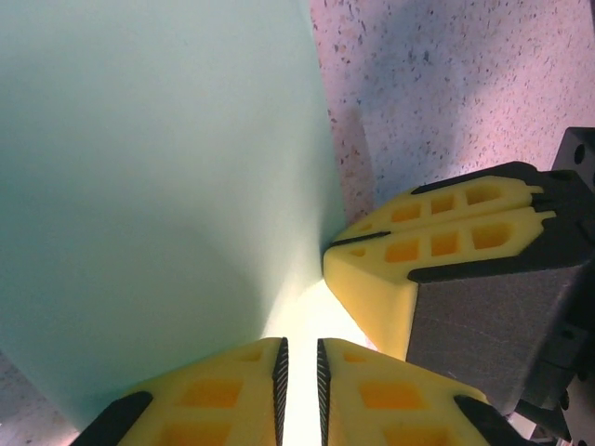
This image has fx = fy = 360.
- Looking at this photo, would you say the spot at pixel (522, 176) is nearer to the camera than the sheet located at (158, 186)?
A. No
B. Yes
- A.
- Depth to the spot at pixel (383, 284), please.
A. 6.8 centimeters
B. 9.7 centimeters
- B.
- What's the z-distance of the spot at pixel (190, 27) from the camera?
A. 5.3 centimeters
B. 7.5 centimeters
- B.
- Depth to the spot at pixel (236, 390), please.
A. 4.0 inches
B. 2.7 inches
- B.
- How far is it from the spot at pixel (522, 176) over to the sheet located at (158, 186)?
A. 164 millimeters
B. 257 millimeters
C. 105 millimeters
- C.
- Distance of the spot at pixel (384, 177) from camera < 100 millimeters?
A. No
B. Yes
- A.
